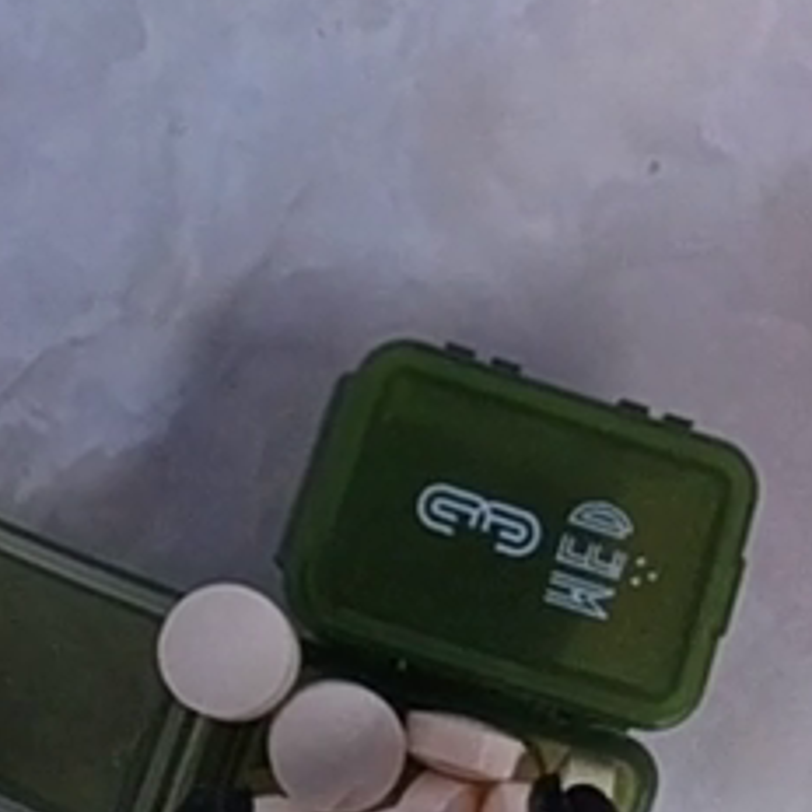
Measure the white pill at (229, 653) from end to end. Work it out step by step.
Real size ≈ 1.2 cm
Endpoints: (165, 621), (291, 684)
Apparent size = √((291 - 165)² + (684 - 621)²) = 141 px
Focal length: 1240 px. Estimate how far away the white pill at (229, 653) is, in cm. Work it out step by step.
Depth = focal length × real size / apparent size = 1240 × 1.2 / 141 = 10.6 cm
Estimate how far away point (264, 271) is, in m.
0.141
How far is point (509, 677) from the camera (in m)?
0.106
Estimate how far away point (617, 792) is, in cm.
10.6
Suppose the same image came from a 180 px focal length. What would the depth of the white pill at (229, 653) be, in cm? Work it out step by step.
Depth = focal length × real size / apparent size = 180 × 1.2 / 141 = 1.5 cm
